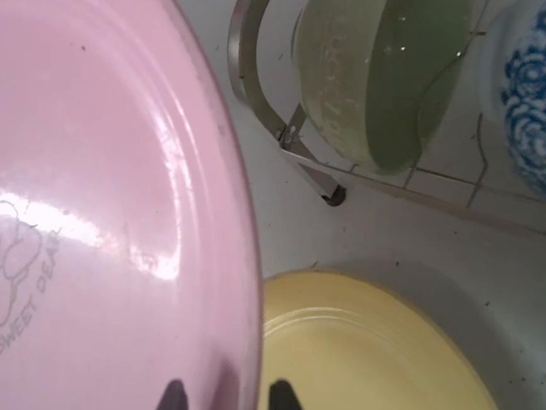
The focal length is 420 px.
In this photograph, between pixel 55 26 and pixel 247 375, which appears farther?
pixel 55 26

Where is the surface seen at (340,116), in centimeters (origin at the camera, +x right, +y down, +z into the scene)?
(2.9, -3.7, 18.9)

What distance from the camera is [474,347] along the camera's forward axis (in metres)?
0.251

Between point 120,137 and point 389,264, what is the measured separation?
0.220 meters

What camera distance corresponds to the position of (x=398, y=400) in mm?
241

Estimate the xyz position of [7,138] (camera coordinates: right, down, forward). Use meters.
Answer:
(-0.086, -0.020, 0.128)

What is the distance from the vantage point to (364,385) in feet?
0.832

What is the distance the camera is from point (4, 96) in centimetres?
12.6

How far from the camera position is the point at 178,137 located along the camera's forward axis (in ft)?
0.332

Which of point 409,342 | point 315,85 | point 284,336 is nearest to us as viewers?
point 315,85

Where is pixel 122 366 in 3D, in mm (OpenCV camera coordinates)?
(-41, 40, 116)

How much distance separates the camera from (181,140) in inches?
3.95

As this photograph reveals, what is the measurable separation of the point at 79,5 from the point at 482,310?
0.246 m

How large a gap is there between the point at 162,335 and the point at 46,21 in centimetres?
9.0

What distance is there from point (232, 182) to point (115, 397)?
73 mm

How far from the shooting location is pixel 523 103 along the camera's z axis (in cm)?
14.9

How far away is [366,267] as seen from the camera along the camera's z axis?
29.8cm

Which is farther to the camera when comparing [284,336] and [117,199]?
[284,336]

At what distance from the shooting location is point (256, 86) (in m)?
0.232

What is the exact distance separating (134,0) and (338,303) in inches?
8.27

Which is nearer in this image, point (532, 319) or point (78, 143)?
point (78, 143)

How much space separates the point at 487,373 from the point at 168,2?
0.787 ft

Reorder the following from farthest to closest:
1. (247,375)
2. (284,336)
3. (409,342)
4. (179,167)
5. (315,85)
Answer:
(284,336), (409,342), (315,85), (179,167), (247,375)
